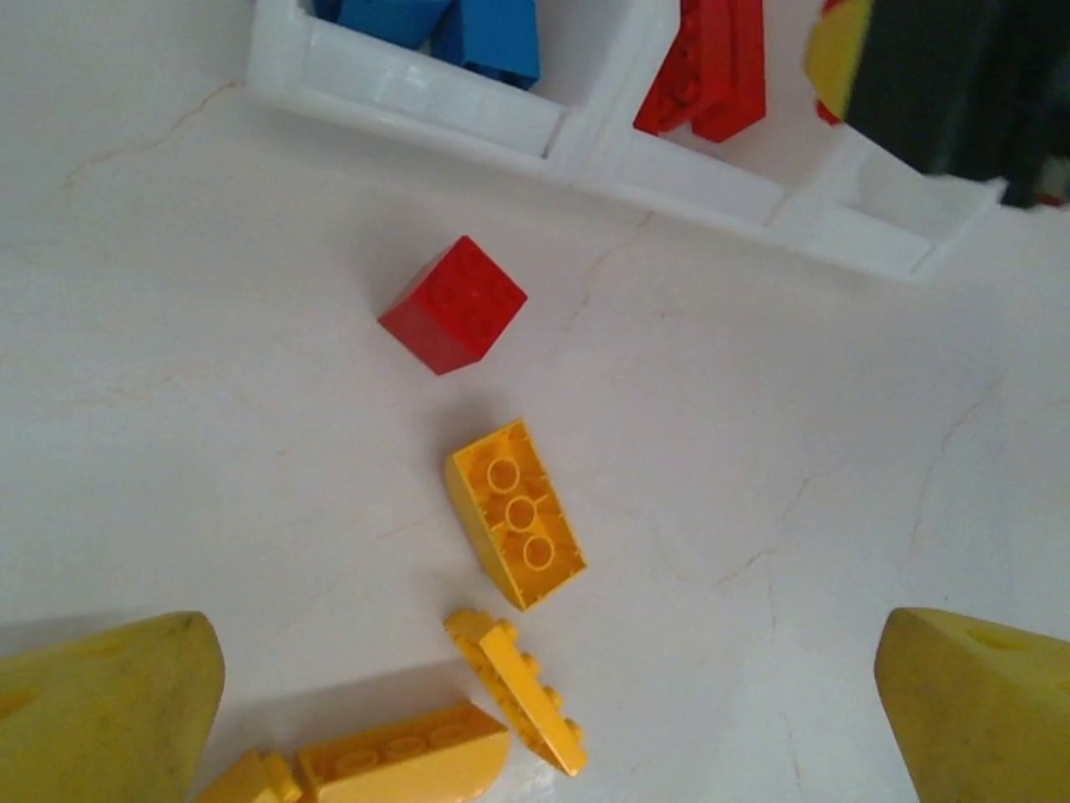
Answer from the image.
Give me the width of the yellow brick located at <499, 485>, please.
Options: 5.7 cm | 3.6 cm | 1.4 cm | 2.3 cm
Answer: 3.6 cm
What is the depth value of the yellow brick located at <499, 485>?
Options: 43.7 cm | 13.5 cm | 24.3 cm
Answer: 24.3 cm
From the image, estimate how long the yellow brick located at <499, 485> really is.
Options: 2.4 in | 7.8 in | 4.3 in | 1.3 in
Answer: 2.4 in
